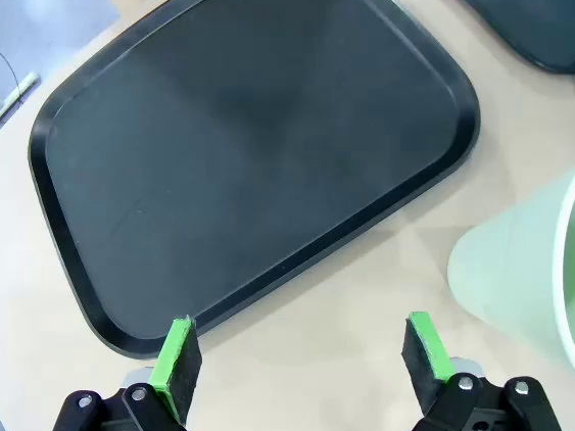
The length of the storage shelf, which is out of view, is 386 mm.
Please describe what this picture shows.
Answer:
The picture shows a robotic gripper with green-tipped fingers above a pale surface, on which rest a black tray, a light green cup and part of another dark object.
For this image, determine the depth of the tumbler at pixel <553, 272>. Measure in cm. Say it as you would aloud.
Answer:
Nine centimetres.
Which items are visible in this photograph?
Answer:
A black tray, a pale green cup, part of another dark object and two gripper fingers are visible on or above a light surface.
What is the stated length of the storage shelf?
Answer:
386 mm
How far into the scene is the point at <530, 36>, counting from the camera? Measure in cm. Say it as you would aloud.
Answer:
Twenty-five centimetres.
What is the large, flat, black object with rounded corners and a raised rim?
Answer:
It appears to be a serving tray.
